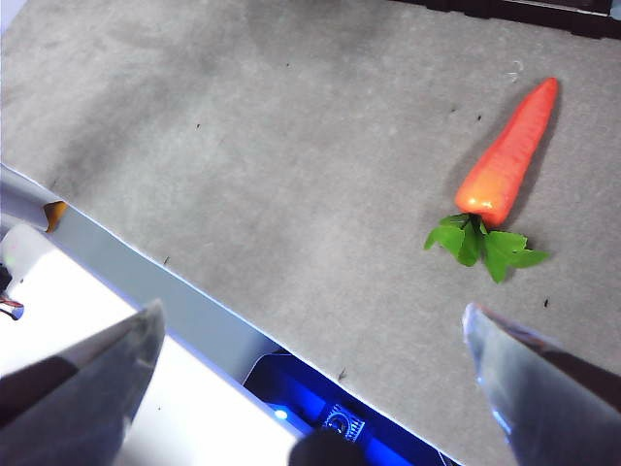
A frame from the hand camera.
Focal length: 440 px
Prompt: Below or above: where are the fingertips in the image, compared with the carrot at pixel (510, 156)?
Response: below

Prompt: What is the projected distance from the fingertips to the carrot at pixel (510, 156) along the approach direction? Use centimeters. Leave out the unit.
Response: 21.4

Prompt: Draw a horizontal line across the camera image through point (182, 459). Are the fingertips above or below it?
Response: above

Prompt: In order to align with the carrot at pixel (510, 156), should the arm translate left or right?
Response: right

